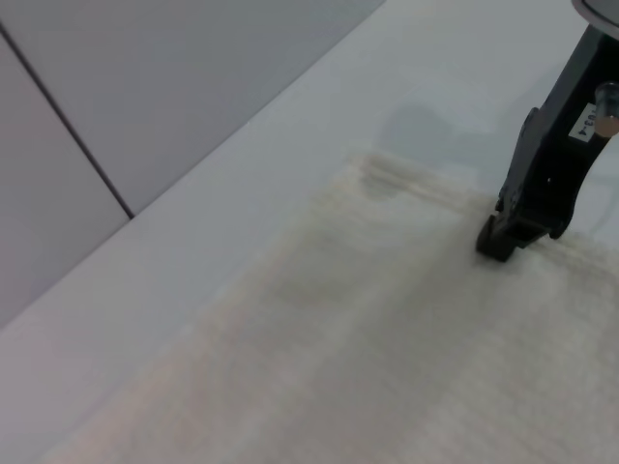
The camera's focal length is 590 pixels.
How far back from the lens is the point at (594, 251)? Measure in millimetres.
Answer: approximately 340 mm
How far back from the lens is the point at (330, 334)? Measure in millimetres.
Answer: approximately 349 mm
How far back from the lens is the point at (209, 138)? Measure in millimetres.
Answer: approximately 482 mm
How far back from the lens is the point at (179, 339)? Measure in millimetres.
Answer: approximately 376 mm
How far back from the lens is the point at (230, 45)? Measure in millimetres.
Answer: approximately 456 mm
How far back from the lens is the point at (250, 333)? Measure in millimetres.
Answer: approximately 365 mm
Any idea how far the point at (230, 45) is from the point at (330, 334)? Measure in millimetres.
Answer: approximately 242 mm
